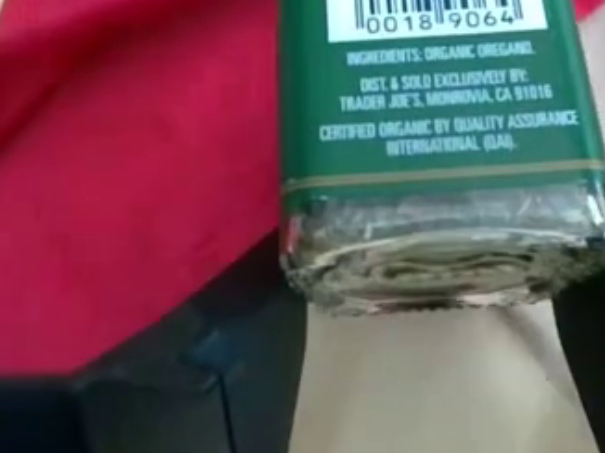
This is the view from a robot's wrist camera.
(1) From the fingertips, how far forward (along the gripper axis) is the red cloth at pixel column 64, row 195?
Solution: 1.6 in.
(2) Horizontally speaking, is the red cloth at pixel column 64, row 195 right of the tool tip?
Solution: No.
